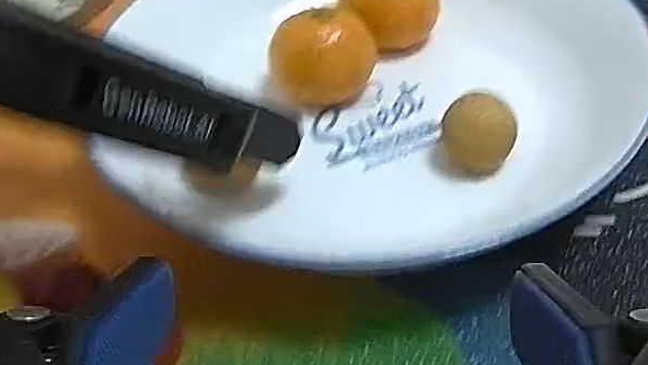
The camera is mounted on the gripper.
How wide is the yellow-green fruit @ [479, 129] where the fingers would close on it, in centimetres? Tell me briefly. The estimated width of the yellow-green fruit @ [479, 129] is 2.5 centimetres.
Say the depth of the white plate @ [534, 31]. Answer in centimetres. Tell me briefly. In camera coordinates, the white plate @ [534, 31] has a depth of 32.2 centimetres.
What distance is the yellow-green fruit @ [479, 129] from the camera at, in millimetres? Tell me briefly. From the lens, the yellow-green fruit @ [479, 129] is about 267 millimetres away.
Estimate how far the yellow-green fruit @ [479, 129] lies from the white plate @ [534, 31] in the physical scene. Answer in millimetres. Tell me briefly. Between the white plate @ [534, 31] and the yellow-green fruit @ [479, 129], the distance is 73 millimetres.
